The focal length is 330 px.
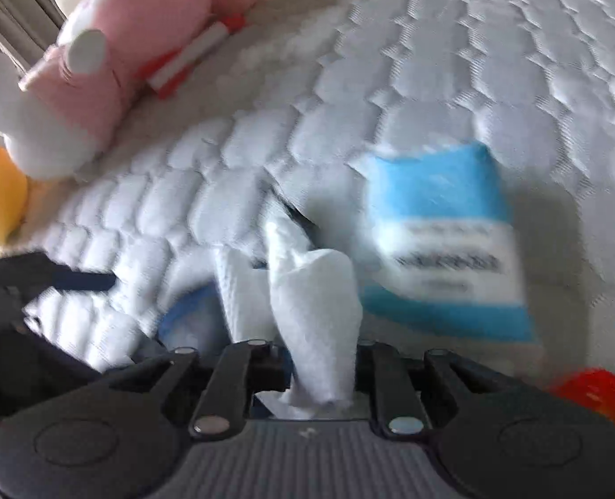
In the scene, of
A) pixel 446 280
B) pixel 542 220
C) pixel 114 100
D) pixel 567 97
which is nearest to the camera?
pixel 446 280

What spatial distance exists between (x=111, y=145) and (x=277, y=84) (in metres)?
0.246

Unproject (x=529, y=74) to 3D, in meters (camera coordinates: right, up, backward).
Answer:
(0.186, 0.149, -0.202)

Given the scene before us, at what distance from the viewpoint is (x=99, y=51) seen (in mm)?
253

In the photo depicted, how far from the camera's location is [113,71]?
1.027 feet

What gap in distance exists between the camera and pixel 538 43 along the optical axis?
8.40 inches

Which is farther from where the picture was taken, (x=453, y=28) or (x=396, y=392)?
(x=453, y=28)

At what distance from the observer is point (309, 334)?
99mm

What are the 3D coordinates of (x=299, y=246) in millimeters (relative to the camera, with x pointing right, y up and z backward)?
(-4, 1, -137)

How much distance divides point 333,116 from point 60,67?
0.301 metres

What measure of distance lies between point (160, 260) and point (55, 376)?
146 millimetres

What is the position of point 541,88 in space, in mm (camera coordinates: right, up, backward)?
(189, 132, -194)

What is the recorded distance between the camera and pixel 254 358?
0.296 ft

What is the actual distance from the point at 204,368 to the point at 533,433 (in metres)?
0.082

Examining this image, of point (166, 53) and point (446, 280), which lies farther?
point (166, 53)

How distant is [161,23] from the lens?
320 mm

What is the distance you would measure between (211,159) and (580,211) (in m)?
0.288

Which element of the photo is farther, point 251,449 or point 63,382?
point 63,382

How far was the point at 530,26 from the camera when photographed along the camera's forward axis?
0.743 ft

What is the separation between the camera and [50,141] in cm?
28.4

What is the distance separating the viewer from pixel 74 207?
34.1cm

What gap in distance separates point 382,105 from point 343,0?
24.9 cm

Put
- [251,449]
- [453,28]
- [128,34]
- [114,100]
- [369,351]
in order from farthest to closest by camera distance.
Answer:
1. [114,100]
2. [128,34]
3. [453,28]
4. [369,351]
5. [251,449]
